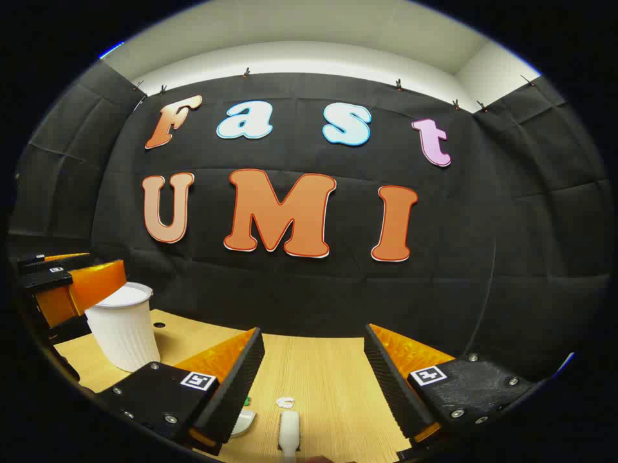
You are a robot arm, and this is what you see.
Prompt: The surface at x=270, y=301 — depth?
1) 341 millimetres
2) 579 millimetres
3) 201 millimetres
Response: 2

Prompt: What's the 3D distance the surface at x=143, y=244 to the surface at x=395, y=214?
1) 823 millimetres
2) 575 millimetres
Response: 1

Prompt: Estimate, in the real 3D scene, the distance from the surface at x=300, y=155 to the surface at x=270, y=301.
1) 501 millimetres
2) 2137 millimetres
3) 1034 millimetres
4) 4414 millimetres
Response: 1

Prompt: What's the range from the camera to the surface at x=171, y=137?
1) 310 millimetres
2) 553 millimetres
Response: 2

Prompt: Guess how far the surface at x=318, y=94 is from the lens.
1) 266 millimetres
2) 2799 millimetres
3) 583 millimetres
4) 1277 millimetres
Response: 3

Prompt: In this picture, how far from the camera is the surface at x=143, y=244?
1) 267 millimetres
2) 1059 millimetres
3) 531 millimetres
Response: 3

